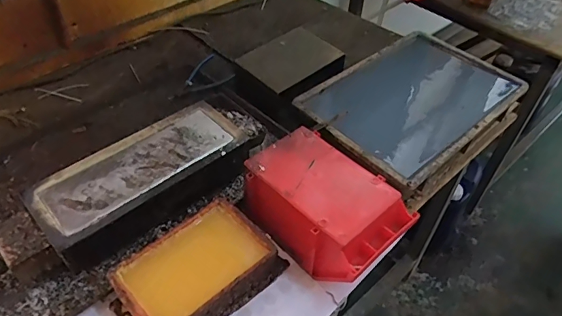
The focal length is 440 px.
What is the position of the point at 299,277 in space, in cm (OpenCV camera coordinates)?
(2.9, 18.2, 66.7)

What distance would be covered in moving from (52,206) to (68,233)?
6.1 cm

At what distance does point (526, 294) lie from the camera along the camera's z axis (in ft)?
4.99

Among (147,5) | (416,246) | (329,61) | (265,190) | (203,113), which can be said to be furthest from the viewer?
(416,246)

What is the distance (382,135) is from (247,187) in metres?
0.76

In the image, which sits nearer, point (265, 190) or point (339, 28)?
point (265, 190)

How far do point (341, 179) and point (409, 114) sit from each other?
670mm

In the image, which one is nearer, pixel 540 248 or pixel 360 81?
pixel 360 81

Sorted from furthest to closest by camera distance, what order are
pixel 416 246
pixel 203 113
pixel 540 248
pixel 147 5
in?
1. pixel 540 248
2. pixel 416 246
3. pixel 147 5
4. pixel 203 113

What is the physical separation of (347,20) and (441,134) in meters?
0.42

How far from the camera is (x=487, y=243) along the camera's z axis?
1638 mm

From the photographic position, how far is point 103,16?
42.46 inches

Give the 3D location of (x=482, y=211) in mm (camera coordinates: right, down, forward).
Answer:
(794, 210, 1719)

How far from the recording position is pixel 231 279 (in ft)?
1.95

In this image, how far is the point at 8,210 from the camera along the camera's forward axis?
0.73 metres

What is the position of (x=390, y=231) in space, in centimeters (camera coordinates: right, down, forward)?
(15.8, 10.6, 62.7)

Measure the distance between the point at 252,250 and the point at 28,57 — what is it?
0.75 m

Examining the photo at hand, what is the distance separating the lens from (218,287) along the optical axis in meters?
0.58

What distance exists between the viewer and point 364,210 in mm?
615

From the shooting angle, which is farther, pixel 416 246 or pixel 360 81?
pixel 416 246

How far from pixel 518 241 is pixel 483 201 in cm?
18.7

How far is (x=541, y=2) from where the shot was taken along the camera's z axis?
141.5cm

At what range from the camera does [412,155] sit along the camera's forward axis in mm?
1326
